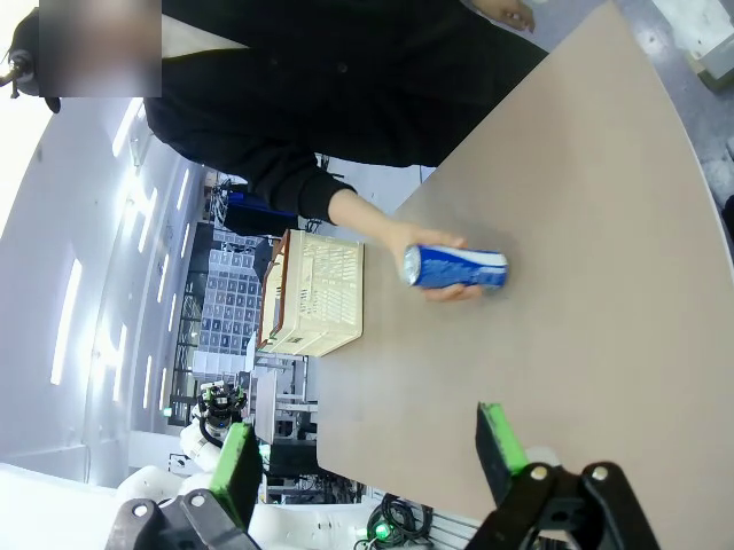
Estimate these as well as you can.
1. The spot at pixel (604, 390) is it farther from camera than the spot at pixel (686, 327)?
yes
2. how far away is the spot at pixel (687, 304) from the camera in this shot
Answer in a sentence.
It's 29.5cm away.
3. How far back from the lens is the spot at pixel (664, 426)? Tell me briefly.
Around 29.8cm.
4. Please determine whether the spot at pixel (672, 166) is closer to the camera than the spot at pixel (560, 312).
yes
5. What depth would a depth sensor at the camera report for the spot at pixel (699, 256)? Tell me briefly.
Depth: 28.7cm.
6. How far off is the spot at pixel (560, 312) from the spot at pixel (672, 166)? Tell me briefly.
Roughly 21.3cm in a straight line.
